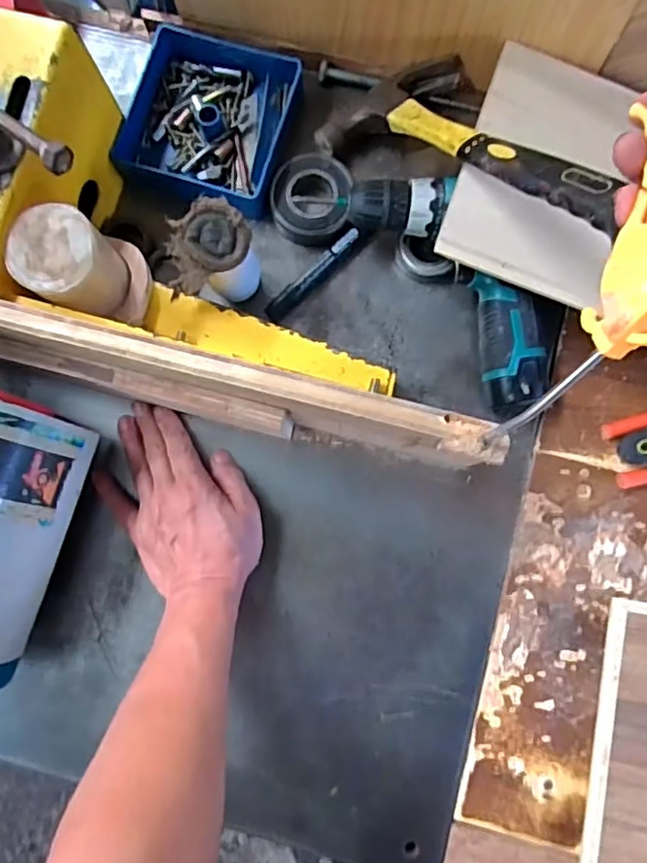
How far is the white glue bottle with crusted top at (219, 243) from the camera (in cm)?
49.7
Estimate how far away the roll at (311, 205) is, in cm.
54.1
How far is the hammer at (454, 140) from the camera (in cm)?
45.7
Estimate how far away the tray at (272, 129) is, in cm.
55.0
